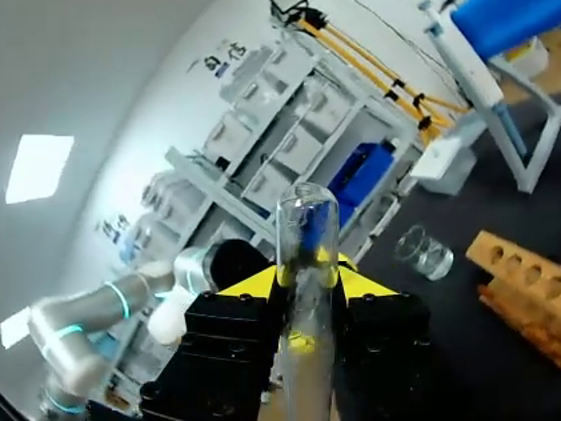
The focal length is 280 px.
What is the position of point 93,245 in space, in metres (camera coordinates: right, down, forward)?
(-2.131, 0.483, 2.690)

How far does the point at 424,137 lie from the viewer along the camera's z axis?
1.57 meters

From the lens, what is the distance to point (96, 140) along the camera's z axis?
7.221 feet

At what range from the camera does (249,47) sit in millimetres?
2154

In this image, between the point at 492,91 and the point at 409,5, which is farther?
the point at 409,5

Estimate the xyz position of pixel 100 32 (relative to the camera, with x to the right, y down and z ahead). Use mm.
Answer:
(-1296, -1135, 1350)

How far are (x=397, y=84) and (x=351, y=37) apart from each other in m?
0.75

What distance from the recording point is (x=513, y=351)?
0.646 ft

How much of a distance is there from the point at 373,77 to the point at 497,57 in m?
1.44

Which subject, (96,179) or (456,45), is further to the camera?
(96,179)

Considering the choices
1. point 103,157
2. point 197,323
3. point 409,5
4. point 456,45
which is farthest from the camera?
point 103,157

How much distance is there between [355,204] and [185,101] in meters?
1.71

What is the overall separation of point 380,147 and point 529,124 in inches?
53.30

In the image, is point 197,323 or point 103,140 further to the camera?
point 103,140

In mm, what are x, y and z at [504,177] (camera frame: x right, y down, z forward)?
(377, -41, 364)

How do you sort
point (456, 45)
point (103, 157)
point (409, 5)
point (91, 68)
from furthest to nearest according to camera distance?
point (103, 157) → point (409, 5) → point (91, 68) → point (456, 45)

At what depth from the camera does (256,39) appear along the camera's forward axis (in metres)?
2.13

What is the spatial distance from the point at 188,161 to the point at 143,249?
82.1cm

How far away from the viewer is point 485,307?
0.28 metres

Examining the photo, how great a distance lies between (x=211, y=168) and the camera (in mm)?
2149

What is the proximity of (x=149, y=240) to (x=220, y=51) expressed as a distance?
1714mm

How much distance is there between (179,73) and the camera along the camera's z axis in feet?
7.38

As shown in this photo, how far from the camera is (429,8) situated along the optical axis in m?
0.21
